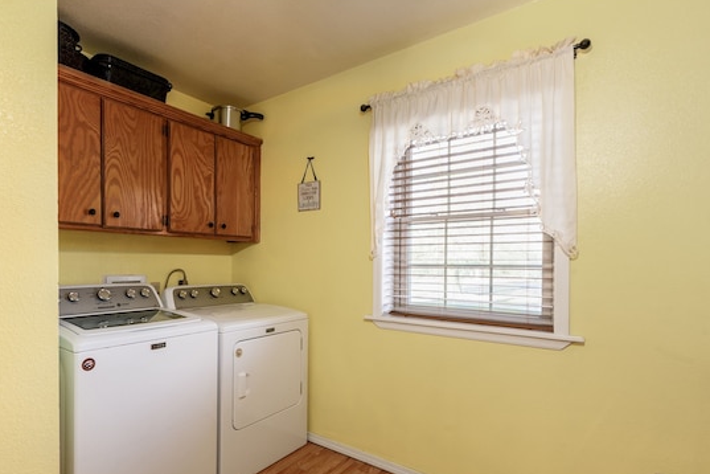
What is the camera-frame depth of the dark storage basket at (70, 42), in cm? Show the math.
Edge pixels: (59, 20), (82, 70)
Physical size parallel to the image plane ≈ 26.9 cm
Apparent size = √((82 - 59)² + (70 - 20)²) = 55 px
Focal length ≈ 370 px
Depth = focal length · physical size / apparent size = 370 · 26.9 / 55 = 181.0 cm
